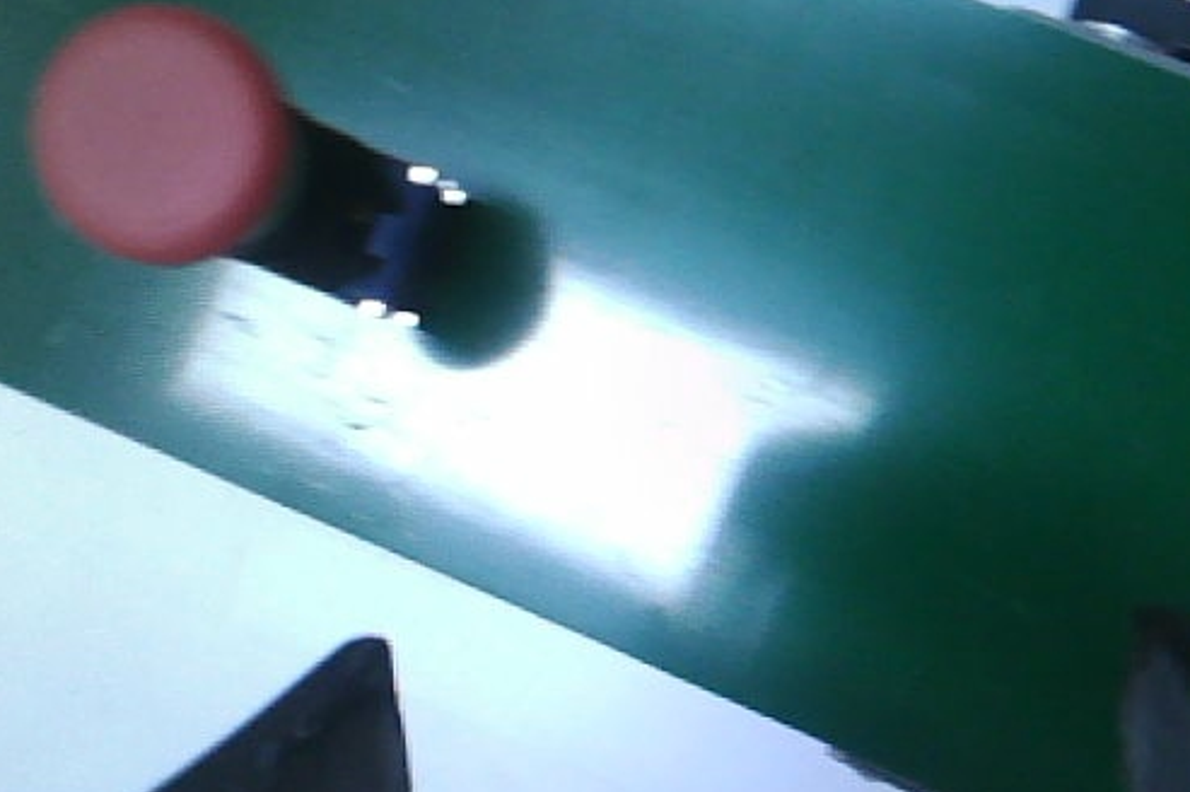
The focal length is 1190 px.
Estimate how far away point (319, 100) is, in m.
0.25
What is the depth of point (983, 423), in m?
0.23
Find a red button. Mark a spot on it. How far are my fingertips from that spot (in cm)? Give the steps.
Where the fingertips would meet: pixel (782, 718), depth: about 11.7 cm
Red button: pixel (162, 129), depth: about 15.3 cm
Forward = object depth - fingertip depth = 15.3 - 11.7 = 3.6 cm
Right of the fingertips: about -7.8 cm
Down from the fingertips: about -6.5 cm
Straight-line distance = sqrt(forward^2 + right^2 + down^2) = sqrt(3.6^2 + (-7.8)^2 + (-6.5)^2) = 10.8 cm
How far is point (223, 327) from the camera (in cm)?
24.5
